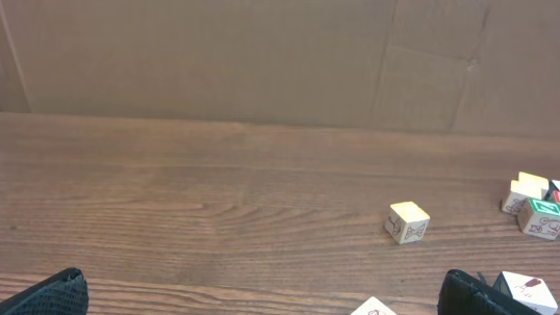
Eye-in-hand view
The distance from the camera to the cream wooden hammer cube at pixel [408, 219] comes out to 34.1 cm.
Taking depth into account, the cream wooden hammer cube at pixel [408, 219] and the green-edged block at pixel [550, 208] are 16.5 cm apart.
Width-wise, the cream wooden hammer cube at pixel [408, 219] comes in at 4.7 cm.
